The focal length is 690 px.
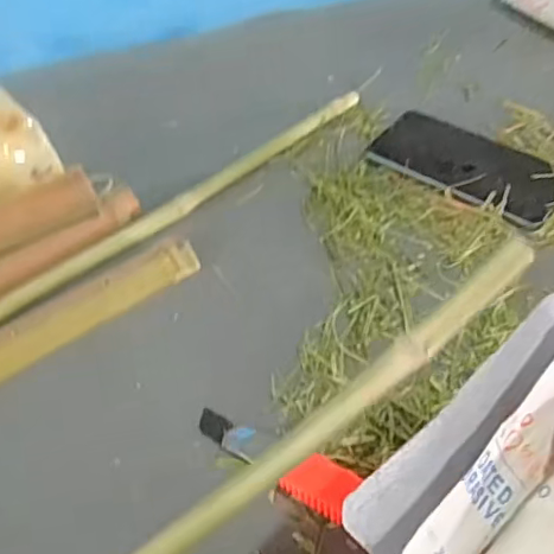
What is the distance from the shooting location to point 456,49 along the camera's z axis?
694 millimetres

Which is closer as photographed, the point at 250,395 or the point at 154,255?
the point at 250,395

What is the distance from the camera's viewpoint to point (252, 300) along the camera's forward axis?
49.8 centimetres

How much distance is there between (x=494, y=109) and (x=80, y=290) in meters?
0.390

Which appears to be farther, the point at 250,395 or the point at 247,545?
the point at 250,395

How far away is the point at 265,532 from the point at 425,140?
0.358m

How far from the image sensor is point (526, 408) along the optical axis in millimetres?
281

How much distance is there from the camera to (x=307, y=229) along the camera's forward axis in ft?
1.770

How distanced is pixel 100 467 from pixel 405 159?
33.5 centimetres

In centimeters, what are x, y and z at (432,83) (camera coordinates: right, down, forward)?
(14.6, -18.0, 65.6)

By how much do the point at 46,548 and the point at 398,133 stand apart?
41.5 centimetres

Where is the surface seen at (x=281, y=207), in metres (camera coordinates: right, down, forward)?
(0.004, -0.055, 0.558)

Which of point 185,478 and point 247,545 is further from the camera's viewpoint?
point 185,478

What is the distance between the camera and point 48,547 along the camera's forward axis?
39.9 centimetres

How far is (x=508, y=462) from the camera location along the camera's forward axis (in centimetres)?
28.6

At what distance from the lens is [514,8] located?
72.8cm

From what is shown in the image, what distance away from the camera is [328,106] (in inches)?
24.81

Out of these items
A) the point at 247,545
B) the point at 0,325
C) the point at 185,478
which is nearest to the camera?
the point at 247,545

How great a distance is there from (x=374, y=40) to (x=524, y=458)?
0.555 metres

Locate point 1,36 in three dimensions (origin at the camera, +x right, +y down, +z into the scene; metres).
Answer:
(-0.445, -0.389, 1.189)

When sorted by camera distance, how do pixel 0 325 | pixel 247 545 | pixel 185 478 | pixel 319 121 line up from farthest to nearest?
pixel 319 121
pixel 0 325
pixel 185 478
pixel 247 545

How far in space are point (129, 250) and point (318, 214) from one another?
14.7cm

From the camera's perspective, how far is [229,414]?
1.414 ft
